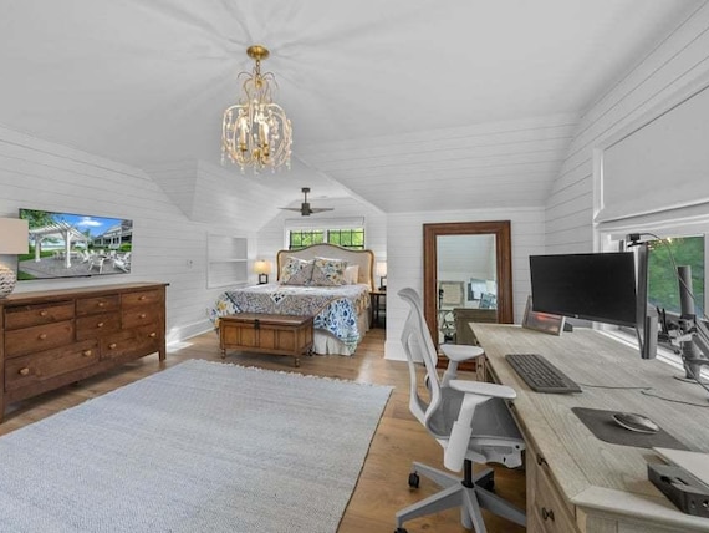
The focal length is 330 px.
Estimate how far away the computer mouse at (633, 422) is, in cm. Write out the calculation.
Endpoints: (611, 416), (659, 429)
True span ≈ 14.3 cm
Apparent span = sqrt((659 - 611)^2 + (429 - 416)^2) = 50 px
Distance = focal length * true span / apparent span = 330 * 14.3 / 50 = 94.4 cm
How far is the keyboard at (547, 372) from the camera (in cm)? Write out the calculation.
Endpoints: (505, 356), (582, 391)
True span ≈ 34.4 cm
Apparent span = sqrt((582 - 505)^2 + (391 - 356)^2) = 85 px
Distance = focal length * true span / apparent span = 330 * 34.4 / 85 = 133.6 cm
